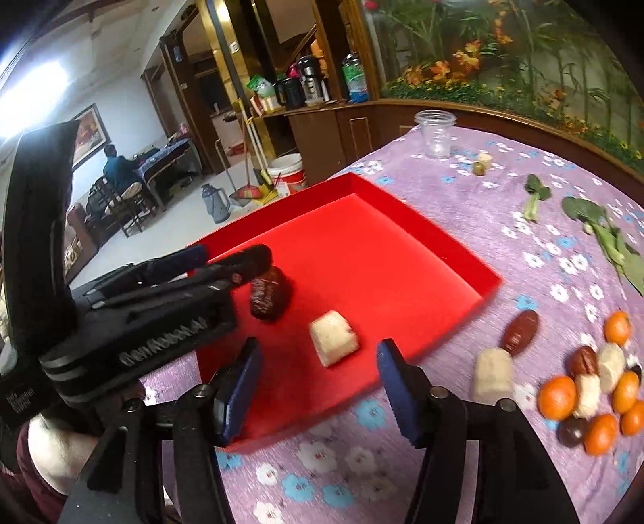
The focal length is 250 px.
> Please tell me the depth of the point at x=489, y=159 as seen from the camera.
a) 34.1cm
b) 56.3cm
a)
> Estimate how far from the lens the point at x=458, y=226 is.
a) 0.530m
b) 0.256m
b)
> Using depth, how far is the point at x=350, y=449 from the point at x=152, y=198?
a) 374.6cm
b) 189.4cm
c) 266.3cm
a)
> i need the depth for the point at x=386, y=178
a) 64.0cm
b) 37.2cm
b)
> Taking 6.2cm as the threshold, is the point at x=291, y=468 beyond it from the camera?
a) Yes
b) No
a)
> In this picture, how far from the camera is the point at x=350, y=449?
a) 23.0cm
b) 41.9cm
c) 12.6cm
c)
